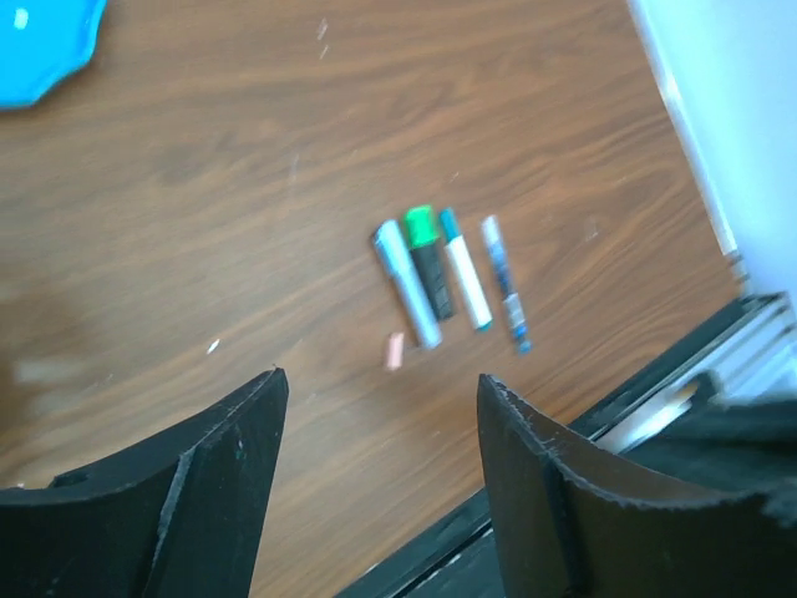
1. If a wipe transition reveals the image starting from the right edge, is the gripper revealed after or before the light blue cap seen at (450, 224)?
After
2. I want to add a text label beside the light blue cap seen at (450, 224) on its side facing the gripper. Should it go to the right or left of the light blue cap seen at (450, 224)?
Left
